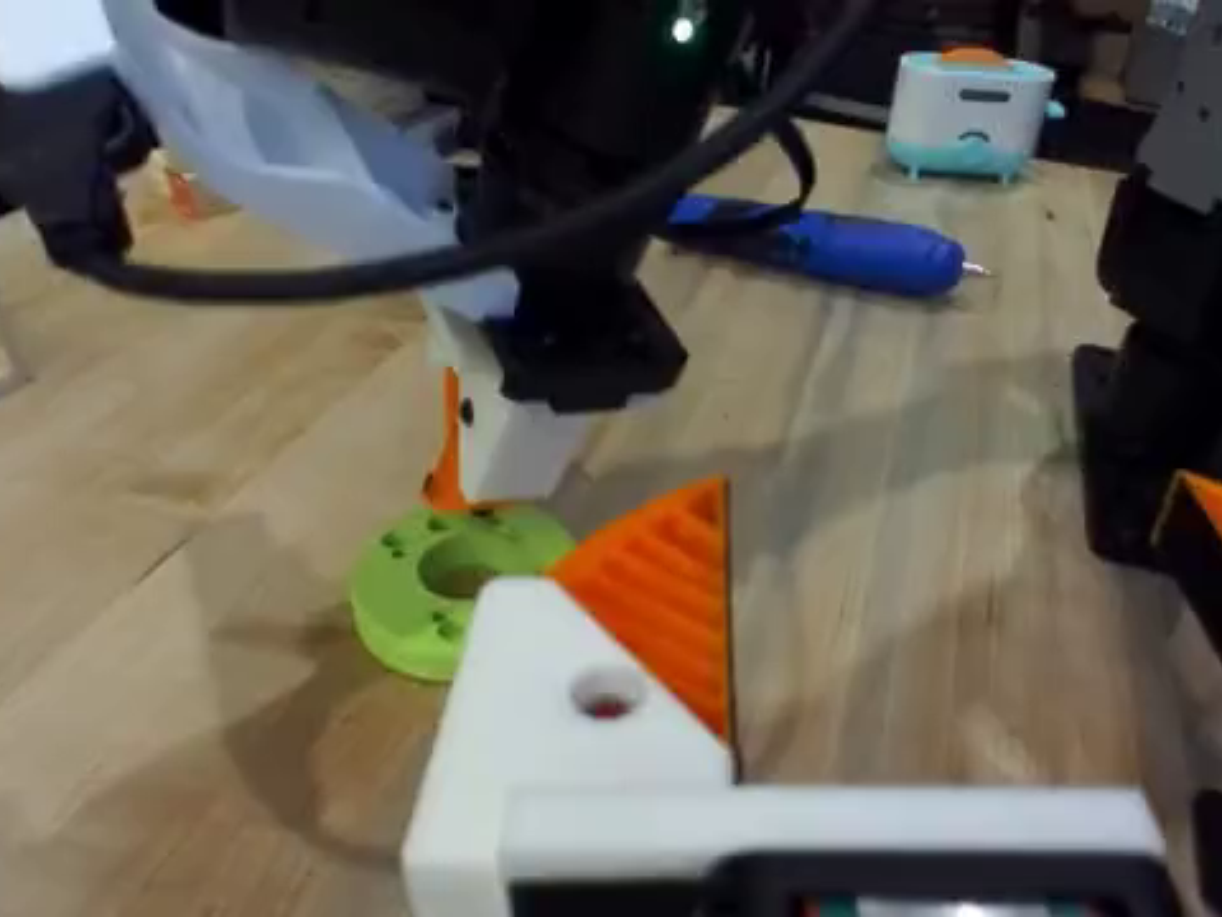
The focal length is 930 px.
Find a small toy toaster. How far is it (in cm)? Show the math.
Position in the image: (973, 103)
Edge pixels: (972, 172), (979, 50)
Size in the image = √((979 - 972)² + (172 - 50)²) = 122 px
Real size ≈ 10.3 cm
Distance from the camera = focal length · real size / size in the image = 930 · 10.3 / 122 = 78.5 cm
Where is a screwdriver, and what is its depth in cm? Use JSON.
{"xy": [882, 255], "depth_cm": 61.4}
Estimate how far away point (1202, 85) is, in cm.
38.2
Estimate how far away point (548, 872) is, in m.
0.11
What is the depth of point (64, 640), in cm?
34.4
